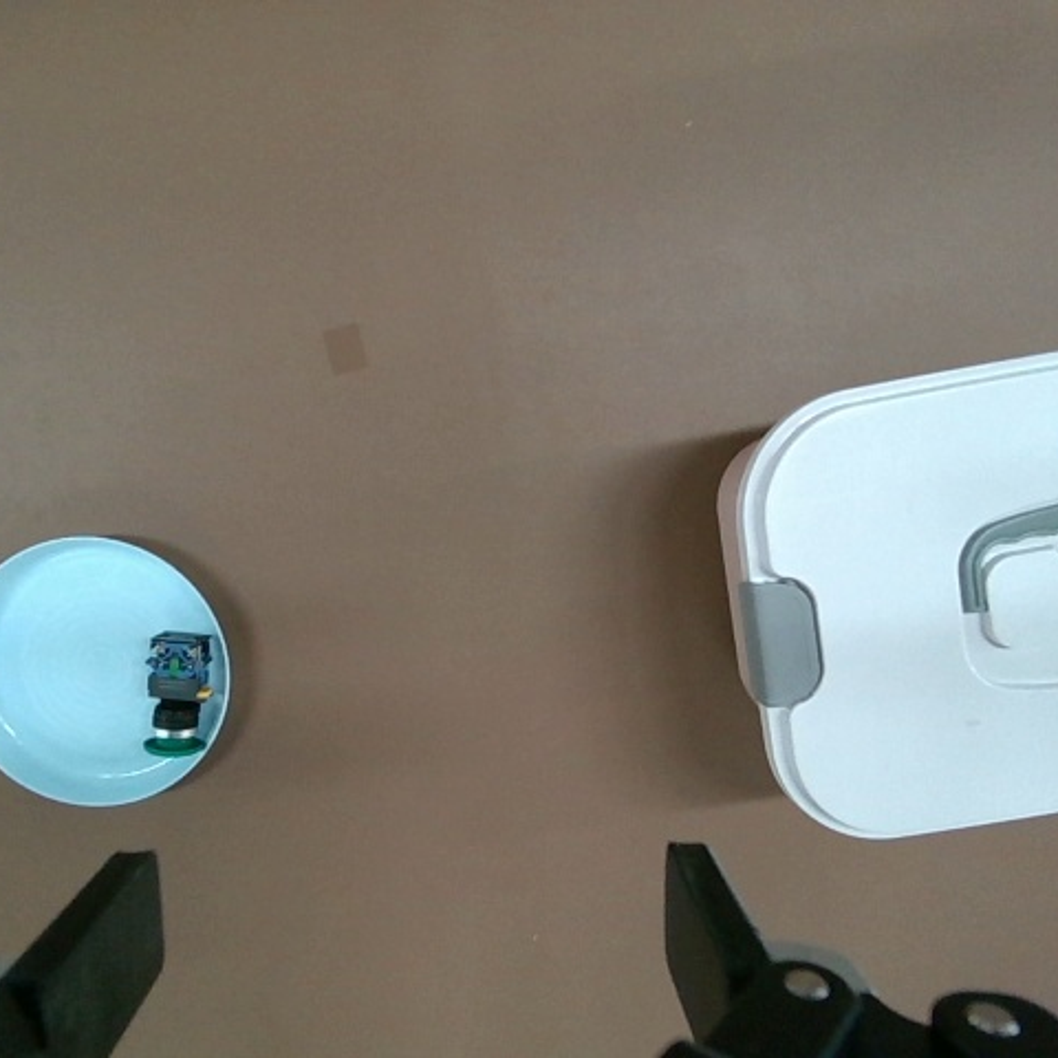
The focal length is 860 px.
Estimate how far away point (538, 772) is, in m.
0.596
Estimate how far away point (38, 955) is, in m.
0.116
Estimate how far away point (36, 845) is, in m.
0.597
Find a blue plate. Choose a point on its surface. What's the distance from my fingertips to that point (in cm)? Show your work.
Where the fingertips would meet: pixel (418, 861), depth ≈ 16.4 cm
Blue plate: pixel (56, 629), depth ≈ 57.5 cm
Ahead = object depth - fingertip depth = 57.5 - 16.4 = 41.1 cm
Right of the fingertips ≈ -27.1 cm
Down from the fingertips ≈ -0.1 cm
Total distance = √(ahead² + right² + down²) = √(41.1² + (-27.1)² + (-0.1)²) = 49.2 cm
